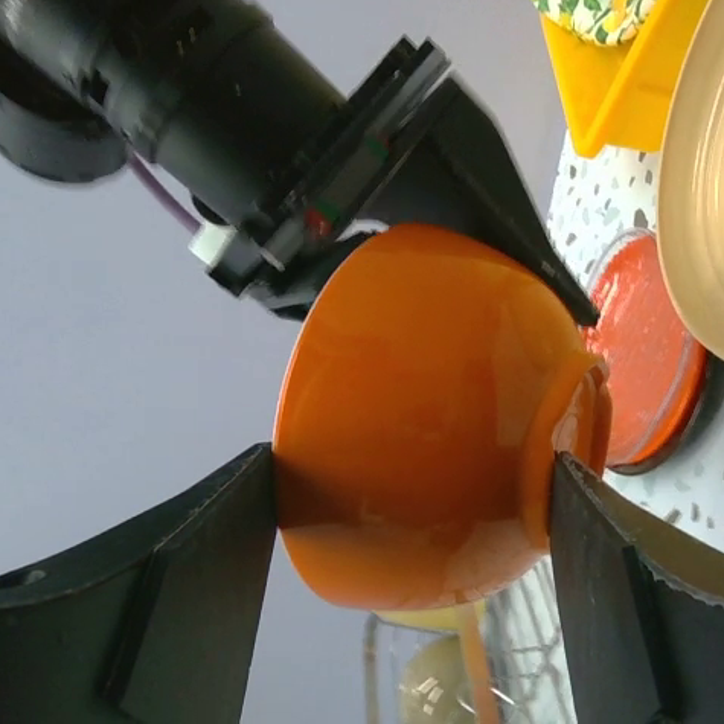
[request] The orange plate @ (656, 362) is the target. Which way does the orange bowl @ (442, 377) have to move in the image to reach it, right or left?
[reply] right
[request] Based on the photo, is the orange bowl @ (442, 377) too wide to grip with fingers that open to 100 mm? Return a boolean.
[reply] false
